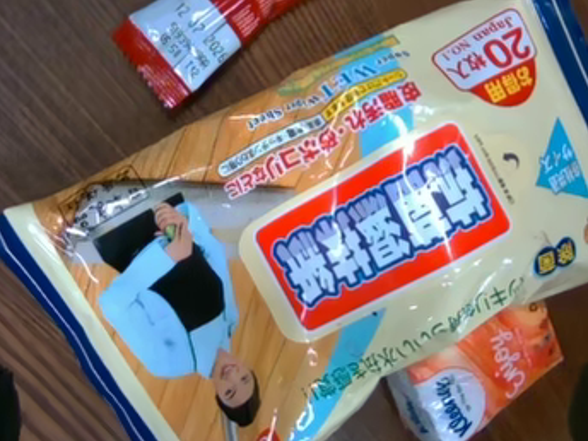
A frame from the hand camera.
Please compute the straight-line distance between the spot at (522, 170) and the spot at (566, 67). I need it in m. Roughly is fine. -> 0.05
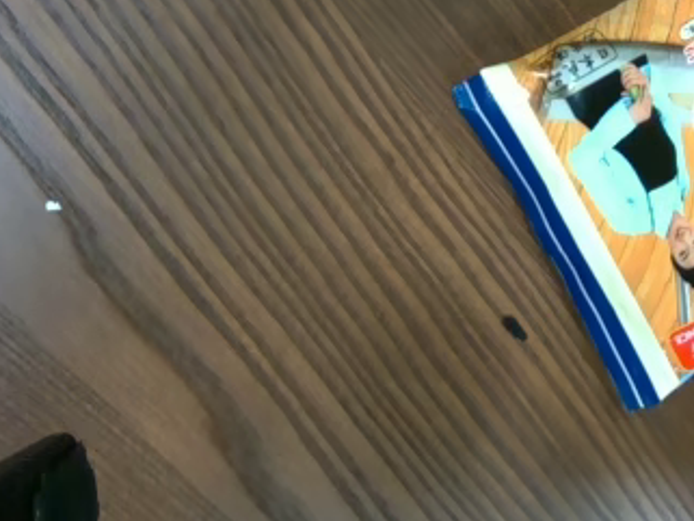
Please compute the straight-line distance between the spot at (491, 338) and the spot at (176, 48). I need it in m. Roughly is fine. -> 0.15
